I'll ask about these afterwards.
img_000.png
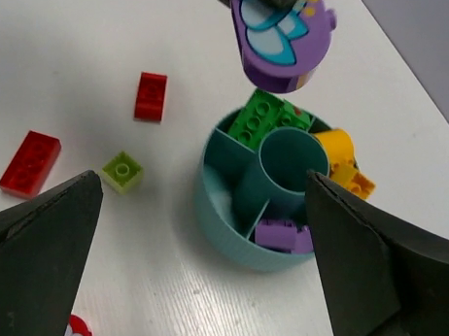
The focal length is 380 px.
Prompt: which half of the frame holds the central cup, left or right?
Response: Right.

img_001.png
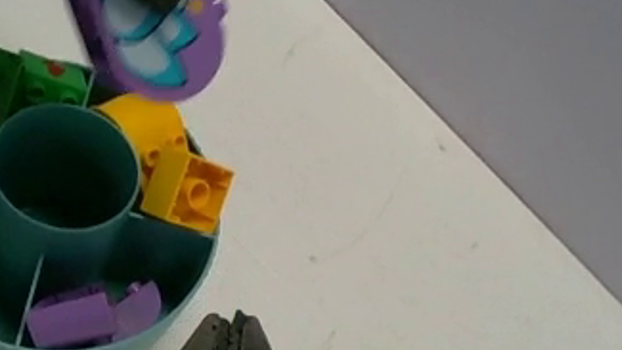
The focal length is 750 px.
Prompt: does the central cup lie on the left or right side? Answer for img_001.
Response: Left.

